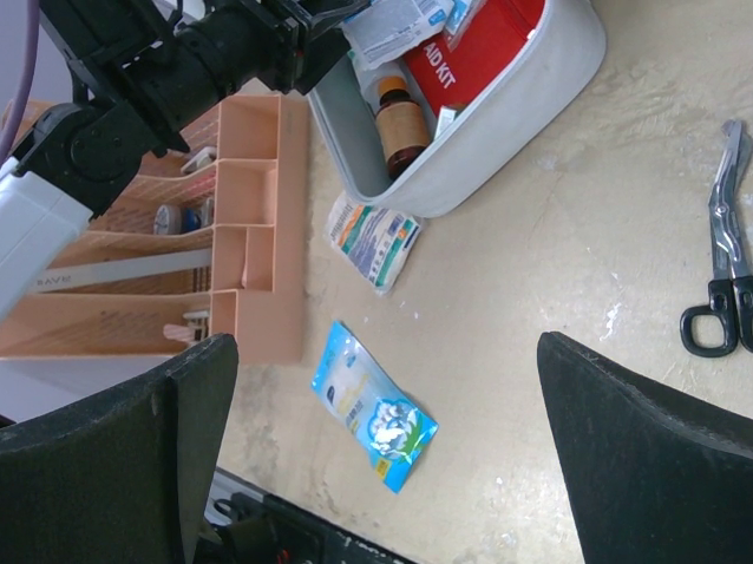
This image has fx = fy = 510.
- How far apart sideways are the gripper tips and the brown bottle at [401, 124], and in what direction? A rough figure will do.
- 1 centimeter to the right.
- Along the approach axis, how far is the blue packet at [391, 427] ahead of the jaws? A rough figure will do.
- About 12 centimeters.
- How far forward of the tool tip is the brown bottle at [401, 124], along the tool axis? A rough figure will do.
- About 32 centimeters.
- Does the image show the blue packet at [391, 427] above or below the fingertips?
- The blue packet at [391, 427] appears below the fingertips in the image.
